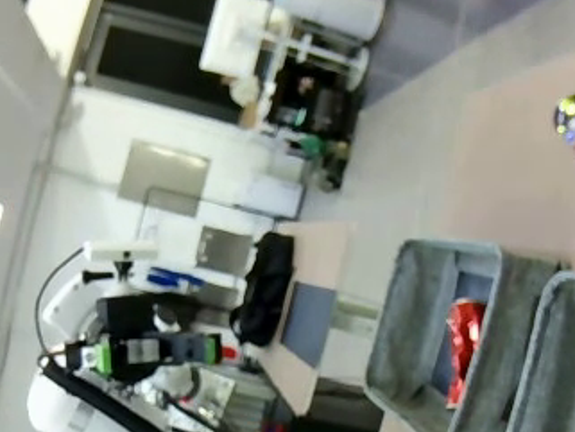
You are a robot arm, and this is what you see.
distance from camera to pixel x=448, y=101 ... 3.3 m.
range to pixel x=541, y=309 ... 0.5 m.
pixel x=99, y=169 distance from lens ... 5.4 m.
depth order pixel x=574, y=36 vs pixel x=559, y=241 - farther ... Pixel x=574, y=36.
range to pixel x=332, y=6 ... 4.7 m.
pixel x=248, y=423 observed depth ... 2.0 m.
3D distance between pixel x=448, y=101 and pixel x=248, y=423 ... 2.0 m.
